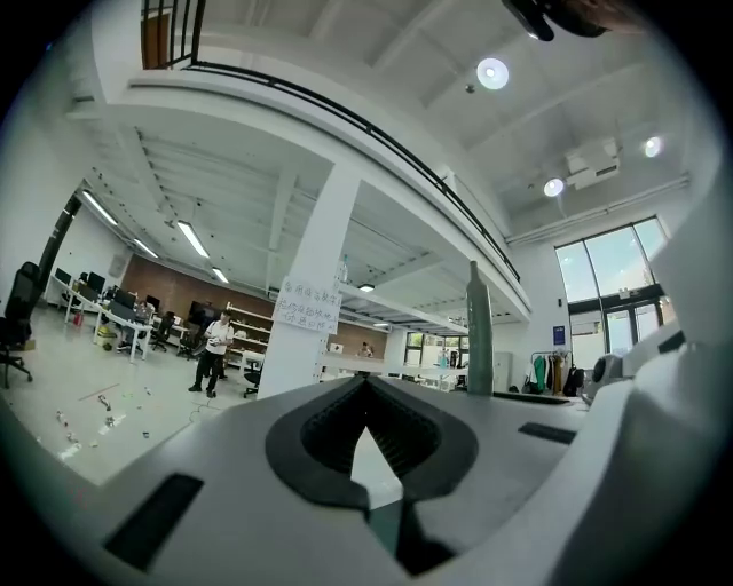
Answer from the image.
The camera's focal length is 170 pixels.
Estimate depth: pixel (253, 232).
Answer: approx. 2.29 metres
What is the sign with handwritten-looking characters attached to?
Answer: A white pillar
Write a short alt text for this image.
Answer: Wide-angle gripper view of a white two-level office with a person standing near a pillar.
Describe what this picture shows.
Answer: A fisheye view from a gripper shows its dark jaws over a grey surface with a green bottle, and behind it a bright, high-ceilinged workspace with desks, office chairs, a person standing and small items scattered on the floor.
